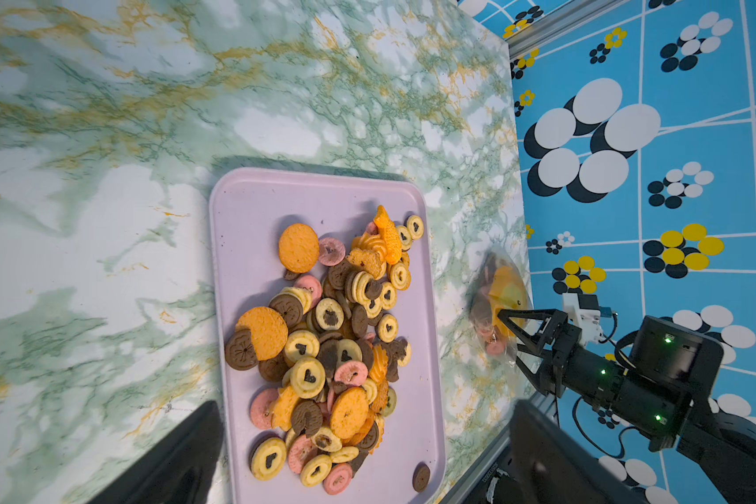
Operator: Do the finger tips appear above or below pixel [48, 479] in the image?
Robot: above
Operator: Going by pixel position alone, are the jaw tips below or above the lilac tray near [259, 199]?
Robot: below
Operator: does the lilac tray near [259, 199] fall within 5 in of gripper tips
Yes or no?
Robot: no
